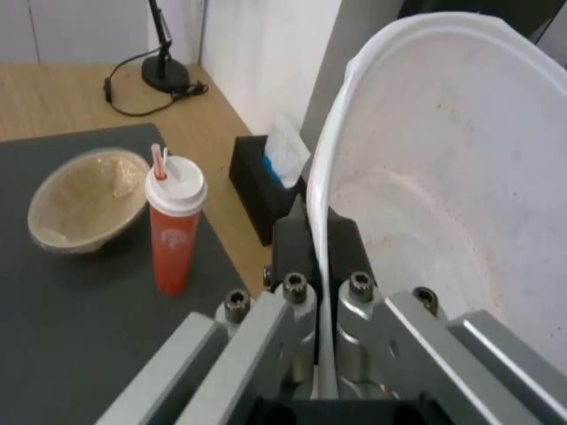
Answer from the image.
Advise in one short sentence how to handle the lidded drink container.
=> Grip it gently around the body and keep it upright so it doesn't spill.
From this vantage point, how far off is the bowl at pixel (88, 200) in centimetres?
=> The distance from the camera to the bowl at pixel (88, 200) comes out to 55.0 centimeters.
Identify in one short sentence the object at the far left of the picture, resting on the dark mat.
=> It is a beige bowl.
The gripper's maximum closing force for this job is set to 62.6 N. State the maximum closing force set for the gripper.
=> 62.6 N
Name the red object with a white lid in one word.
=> Cup
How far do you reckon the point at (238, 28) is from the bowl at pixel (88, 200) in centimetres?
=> The vector from the point at (238, 28) to the bowl at pixel (88, 200) has a length of 59.5 centimeters.
